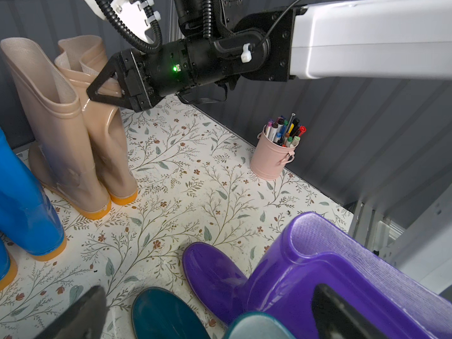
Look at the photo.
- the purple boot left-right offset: right by 74 mm
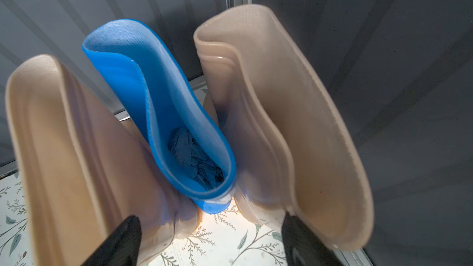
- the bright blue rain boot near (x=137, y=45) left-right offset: left by 66 mm
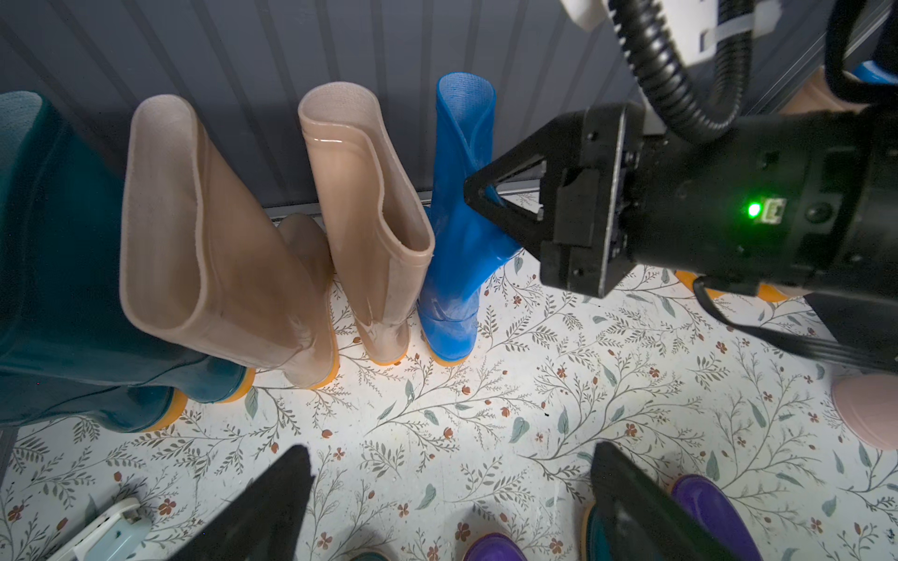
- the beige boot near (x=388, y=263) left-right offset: left by 38 mm
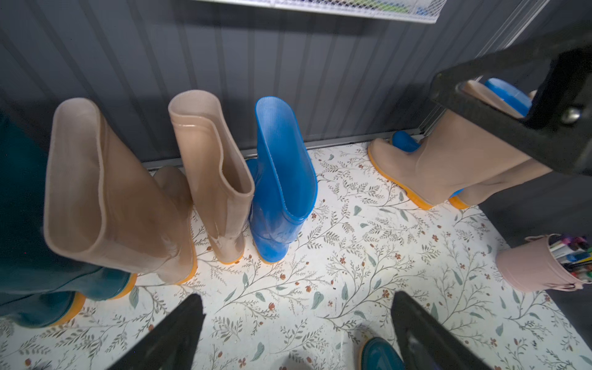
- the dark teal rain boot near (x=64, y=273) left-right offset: left by 256 mm
